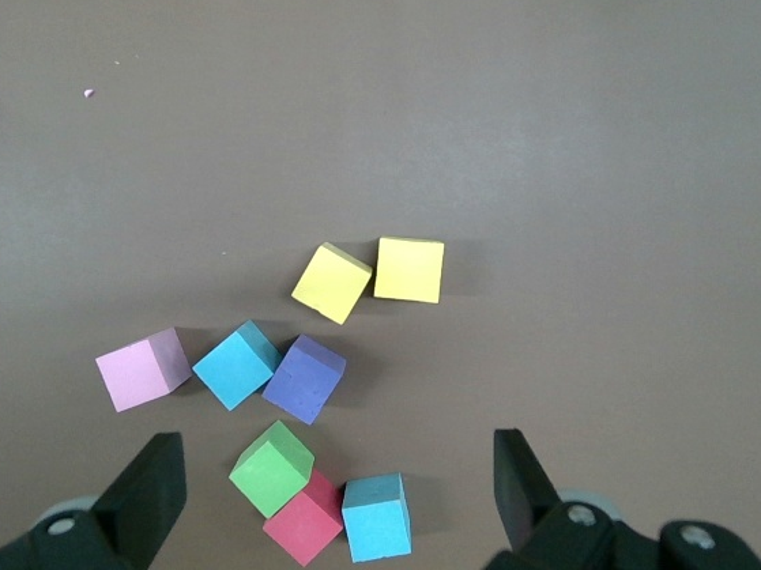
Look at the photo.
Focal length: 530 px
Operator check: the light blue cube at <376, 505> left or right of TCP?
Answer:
right
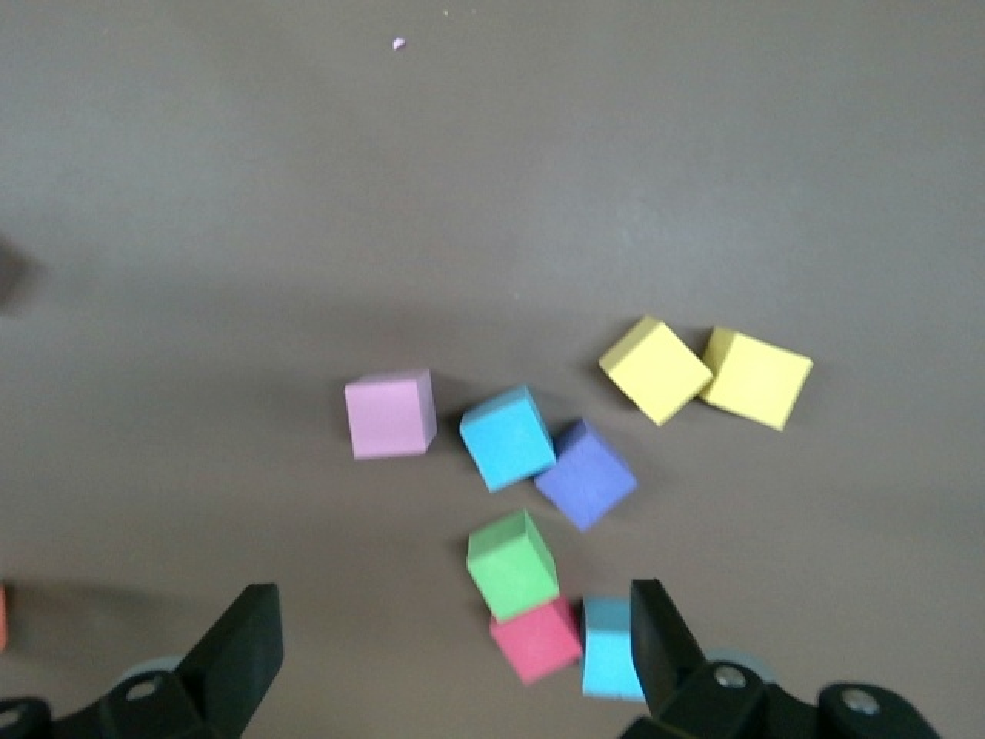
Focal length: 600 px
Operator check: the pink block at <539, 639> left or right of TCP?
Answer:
right
